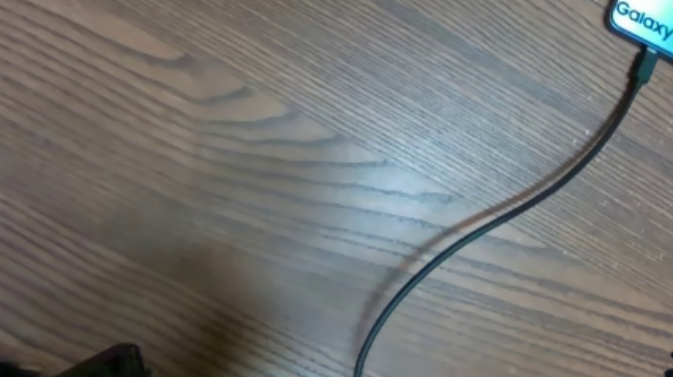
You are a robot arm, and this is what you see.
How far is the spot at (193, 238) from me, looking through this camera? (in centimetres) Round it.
32 cm.
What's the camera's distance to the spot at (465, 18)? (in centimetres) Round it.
32 cm.
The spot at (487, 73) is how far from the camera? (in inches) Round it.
13 in.
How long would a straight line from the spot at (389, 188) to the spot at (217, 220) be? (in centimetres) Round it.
10 cm.
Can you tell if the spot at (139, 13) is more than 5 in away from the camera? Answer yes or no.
Yes.
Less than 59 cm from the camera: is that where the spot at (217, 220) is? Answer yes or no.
Yes.
